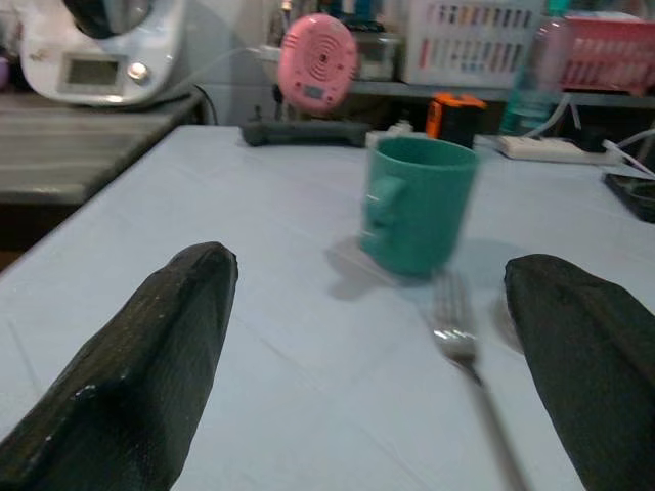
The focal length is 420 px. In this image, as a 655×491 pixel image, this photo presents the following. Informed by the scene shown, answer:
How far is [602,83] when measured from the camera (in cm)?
73.2

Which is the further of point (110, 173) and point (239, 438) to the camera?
point (110, 173)

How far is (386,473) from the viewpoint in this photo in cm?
17.6

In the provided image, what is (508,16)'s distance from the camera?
667 mm

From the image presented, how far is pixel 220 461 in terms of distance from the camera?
176 mm

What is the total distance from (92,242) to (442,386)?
29.1cm

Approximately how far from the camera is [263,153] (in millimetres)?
590

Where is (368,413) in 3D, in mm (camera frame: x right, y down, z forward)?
(21, 87, 203)

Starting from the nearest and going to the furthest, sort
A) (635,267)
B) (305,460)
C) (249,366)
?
(305,460)
(249,366)
(635,267)

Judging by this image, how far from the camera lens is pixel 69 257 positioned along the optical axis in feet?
1.041

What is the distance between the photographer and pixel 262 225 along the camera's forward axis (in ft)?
1.248

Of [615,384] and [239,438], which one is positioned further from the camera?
[239,438]

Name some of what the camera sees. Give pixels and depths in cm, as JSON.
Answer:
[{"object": "fork", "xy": [463, 348], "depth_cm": 24.3}]

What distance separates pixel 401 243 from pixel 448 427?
0.404 feet

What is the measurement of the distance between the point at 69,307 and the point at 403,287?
0.734 feet

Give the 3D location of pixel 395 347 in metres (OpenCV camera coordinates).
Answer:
(0.042, 0.065, 0.246)

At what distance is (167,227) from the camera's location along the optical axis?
371mm

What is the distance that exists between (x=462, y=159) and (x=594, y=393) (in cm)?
26.4
